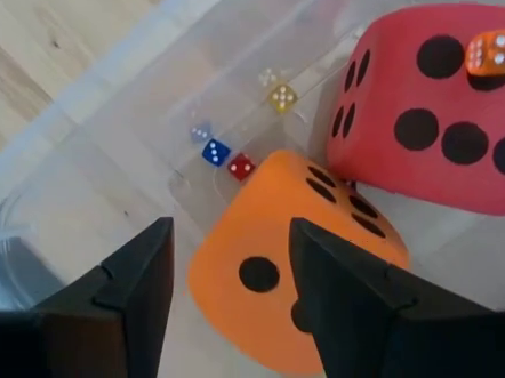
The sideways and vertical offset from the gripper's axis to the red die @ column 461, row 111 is 8.9 cm right and 2.7 cm up.
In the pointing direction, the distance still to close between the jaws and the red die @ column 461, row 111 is 4.6 cm.
